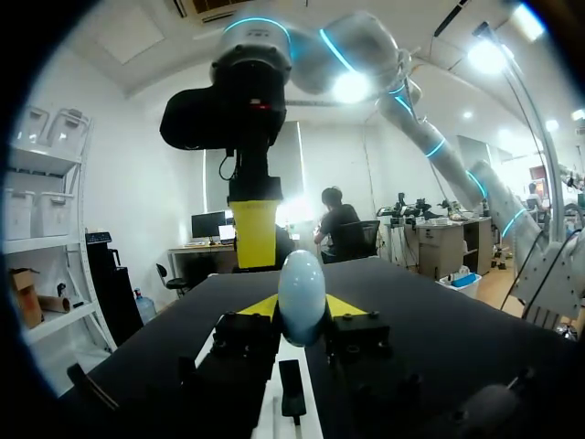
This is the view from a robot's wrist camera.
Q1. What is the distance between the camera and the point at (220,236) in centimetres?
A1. Roughly 225 cm

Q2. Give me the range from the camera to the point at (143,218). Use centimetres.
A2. Roughly 160 cm

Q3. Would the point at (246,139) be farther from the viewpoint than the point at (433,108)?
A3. No

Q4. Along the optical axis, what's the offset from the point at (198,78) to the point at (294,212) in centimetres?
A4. Roughly 138 cm

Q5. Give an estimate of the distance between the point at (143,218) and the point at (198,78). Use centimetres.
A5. Roughly 162 cm

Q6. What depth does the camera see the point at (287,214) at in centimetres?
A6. Roughly 263 cm

